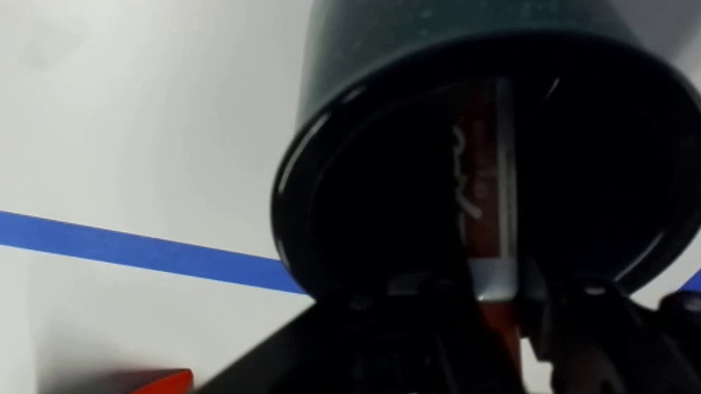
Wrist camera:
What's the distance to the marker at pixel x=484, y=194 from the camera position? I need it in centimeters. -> ~15.7 centimeters
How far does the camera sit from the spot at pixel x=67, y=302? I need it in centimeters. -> ~32.1 centimeters
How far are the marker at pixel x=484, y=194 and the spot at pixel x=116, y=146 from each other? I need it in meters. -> ~0.161 meters
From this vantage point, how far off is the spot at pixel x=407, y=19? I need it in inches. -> ~5.1 inches
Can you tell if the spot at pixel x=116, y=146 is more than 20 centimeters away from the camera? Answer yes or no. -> yes
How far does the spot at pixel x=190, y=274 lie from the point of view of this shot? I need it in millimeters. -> ~306 millimeters
